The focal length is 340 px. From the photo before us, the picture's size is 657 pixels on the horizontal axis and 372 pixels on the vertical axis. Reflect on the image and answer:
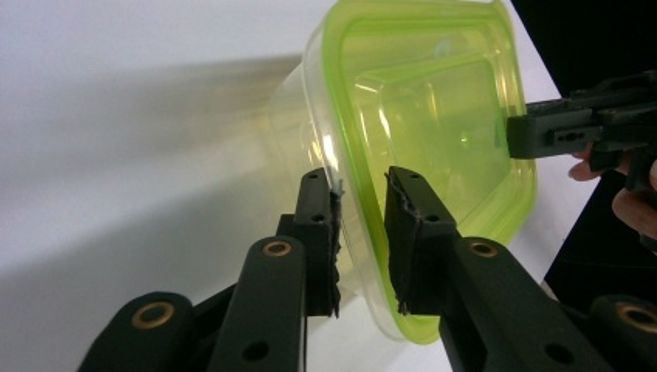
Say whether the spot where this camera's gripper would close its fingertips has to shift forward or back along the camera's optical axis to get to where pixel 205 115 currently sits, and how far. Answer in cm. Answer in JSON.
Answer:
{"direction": "forward", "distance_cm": 2.4}

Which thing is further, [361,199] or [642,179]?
[642,179]

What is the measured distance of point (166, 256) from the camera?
0.11m

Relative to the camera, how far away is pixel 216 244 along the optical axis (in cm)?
12.3

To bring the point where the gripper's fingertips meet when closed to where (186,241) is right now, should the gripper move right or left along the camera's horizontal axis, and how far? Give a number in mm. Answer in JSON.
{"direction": "left", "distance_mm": 59}

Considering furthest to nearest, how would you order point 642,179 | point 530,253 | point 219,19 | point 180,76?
point 530,253, point 642,179, point 219,19, point 180,76

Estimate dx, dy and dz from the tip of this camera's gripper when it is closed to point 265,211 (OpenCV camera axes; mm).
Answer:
(-36, 3, 26)

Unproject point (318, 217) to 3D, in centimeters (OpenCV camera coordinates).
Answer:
(-0.2, 0.7, 8.0)

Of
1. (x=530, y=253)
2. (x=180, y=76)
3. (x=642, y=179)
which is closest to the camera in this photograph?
(x=180, y=76)

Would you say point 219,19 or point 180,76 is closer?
point 180,76

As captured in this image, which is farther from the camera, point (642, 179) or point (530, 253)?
point (530, 253)

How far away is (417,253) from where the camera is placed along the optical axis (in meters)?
0.08

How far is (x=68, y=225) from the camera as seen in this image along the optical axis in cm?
10.0

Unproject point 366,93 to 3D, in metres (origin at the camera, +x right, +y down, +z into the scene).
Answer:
(0.016, -0.040, 0.144)

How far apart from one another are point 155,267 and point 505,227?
17.6 centimetres

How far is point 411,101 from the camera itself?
0.16m

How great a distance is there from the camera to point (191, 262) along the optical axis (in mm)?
117

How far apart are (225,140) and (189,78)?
3.0 centimetres

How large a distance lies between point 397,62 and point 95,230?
13.2 centimetres

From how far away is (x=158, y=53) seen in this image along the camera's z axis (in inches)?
5.30

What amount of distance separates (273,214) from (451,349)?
0.09 metres

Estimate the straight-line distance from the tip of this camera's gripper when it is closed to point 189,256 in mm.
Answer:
60

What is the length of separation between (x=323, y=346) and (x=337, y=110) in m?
0.10

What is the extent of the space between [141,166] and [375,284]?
8.9cm

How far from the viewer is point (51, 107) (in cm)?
10.7

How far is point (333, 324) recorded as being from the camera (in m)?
0.14

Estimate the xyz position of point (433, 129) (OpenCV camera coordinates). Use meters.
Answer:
(0.053, -0.029, 0.171)
